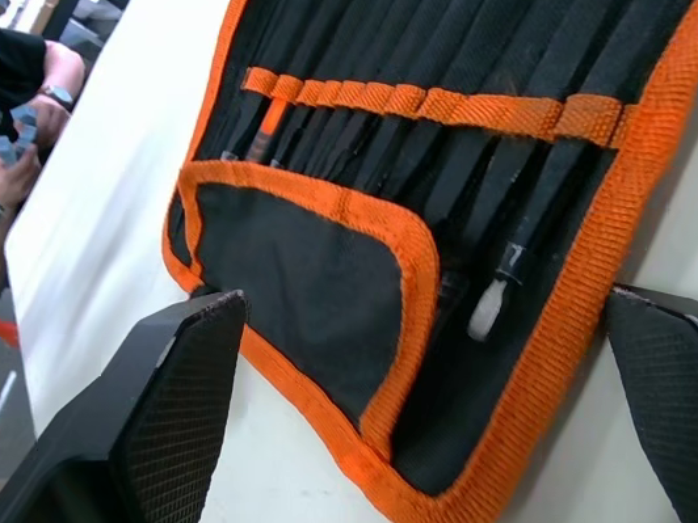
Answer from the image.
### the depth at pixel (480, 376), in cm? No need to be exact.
Approximately 11 centimeters.

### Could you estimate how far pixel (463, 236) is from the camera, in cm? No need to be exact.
Looks like 12 centimeters.

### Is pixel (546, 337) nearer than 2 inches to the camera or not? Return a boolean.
False

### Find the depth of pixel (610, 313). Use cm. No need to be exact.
Pixel (610, 313) sits about 9 centimeters away.

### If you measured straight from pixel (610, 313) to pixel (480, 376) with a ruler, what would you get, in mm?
approx 29 millimeters

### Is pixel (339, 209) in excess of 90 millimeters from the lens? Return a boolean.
True

